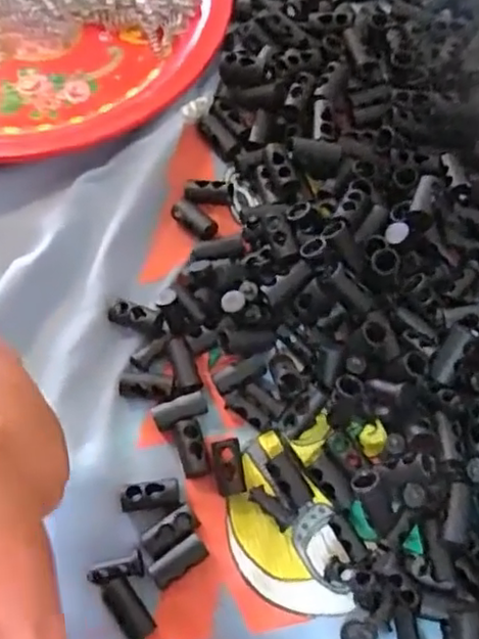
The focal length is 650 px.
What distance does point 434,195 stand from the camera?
0.754 feet

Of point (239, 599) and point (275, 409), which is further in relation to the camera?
point (275, 409)

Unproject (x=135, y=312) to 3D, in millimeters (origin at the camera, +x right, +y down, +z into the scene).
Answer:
(-36, -2, 229)

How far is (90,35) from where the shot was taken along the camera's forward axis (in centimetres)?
29.6

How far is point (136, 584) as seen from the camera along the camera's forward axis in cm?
19.3

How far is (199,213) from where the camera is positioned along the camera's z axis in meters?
0.251

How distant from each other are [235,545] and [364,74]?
0.616ft

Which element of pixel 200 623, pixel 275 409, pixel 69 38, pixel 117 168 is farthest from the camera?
pixel 69 38

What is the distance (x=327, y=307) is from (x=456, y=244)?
0.164 feet

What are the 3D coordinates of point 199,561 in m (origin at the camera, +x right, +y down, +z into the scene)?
(-0.012, 0.075, 0.195)

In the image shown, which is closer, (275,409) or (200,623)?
(200,623)

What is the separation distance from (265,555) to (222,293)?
0.287ft

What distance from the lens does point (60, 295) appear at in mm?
234

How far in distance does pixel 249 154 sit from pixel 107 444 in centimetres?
12.2

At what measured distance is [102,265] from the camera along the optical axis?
23.9cm

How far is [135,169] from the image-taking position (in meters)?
0.252

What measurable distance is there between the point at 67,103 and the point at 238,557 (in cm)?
19.3

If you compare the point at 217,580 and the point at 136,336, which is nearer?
the point at 217,580

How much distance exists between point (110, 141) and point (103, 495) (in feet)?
0.431

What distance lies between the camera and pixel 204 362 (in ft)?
0.746

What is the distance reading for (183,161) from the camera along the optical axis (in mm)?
257

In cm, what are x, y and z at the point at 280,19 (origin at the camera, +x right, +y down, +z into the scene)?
(1.7, -12.2, 28.1)

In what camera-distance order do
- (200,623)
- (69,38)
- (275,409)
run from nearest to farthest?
(200,623)
(275,409)
(69,38)
